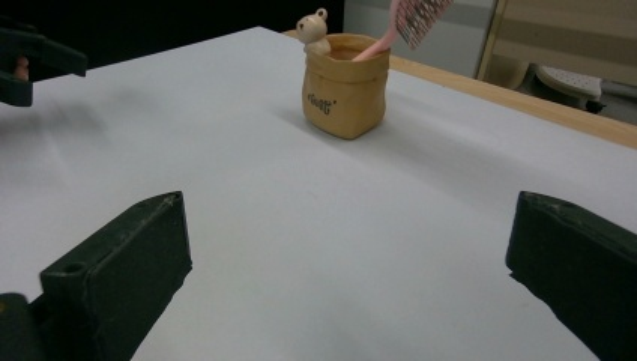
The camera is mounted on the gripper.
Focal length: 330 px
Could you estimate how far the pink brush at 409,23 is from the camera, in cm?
around 25.6 centimetres
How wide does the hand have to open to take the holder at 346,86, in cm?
around 7.5 centimetres
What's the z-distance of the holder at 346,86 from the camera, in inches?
around 11.0 inches
